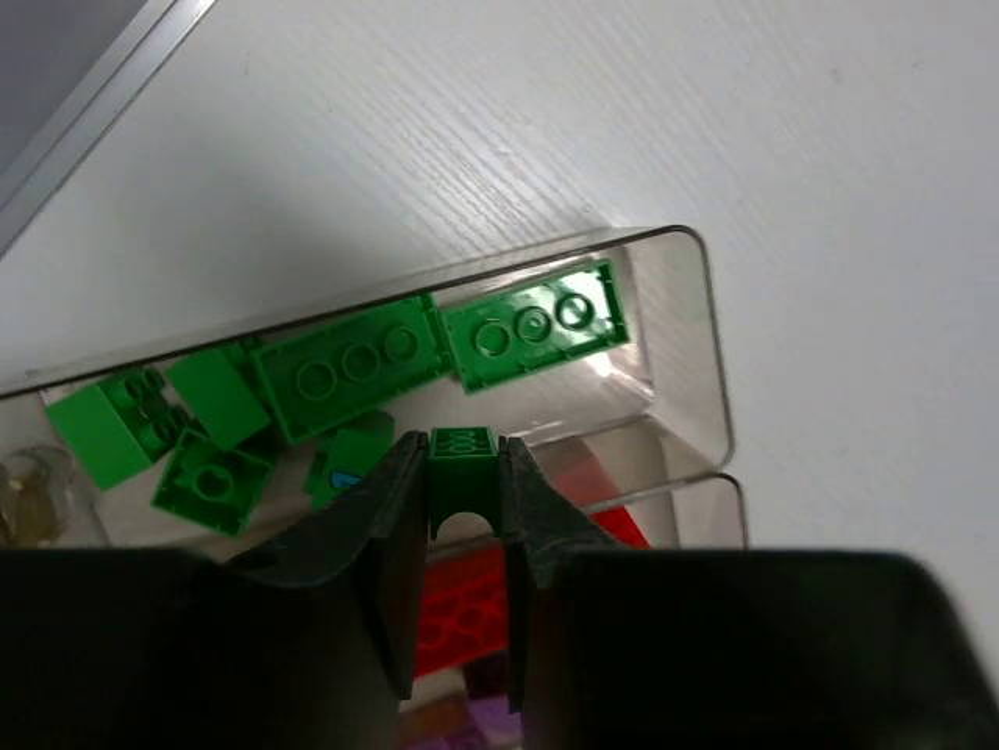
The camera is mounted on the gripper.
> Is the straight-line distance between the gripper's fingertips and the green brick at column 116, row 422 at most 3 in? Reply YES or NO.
NO
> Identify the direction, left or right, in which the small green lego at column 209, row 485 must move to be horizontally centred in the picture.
Right
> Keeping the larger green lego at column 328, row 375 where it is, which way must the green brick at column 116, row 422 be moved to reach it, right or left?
Right
